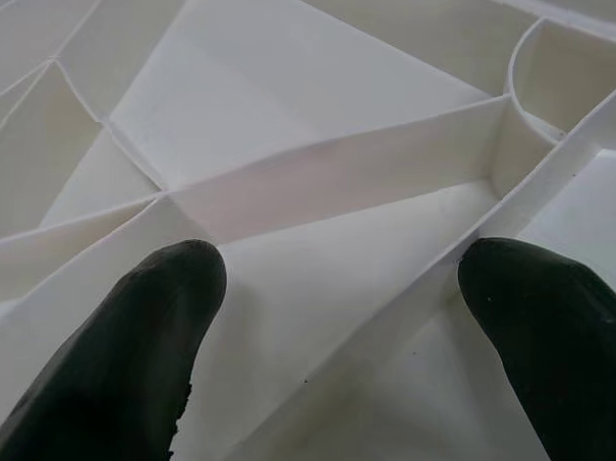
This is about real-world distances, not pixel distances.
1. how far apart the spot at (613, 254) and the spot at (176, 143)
6.0 in
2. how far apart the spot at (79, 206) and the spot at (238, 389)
4.1 in
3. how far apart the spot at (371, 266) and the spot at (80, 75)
6.0 in
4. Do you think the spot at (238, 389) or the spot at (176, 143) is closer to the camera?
the spot at (238, 389)
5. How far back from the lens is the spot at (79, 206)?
6.4 in
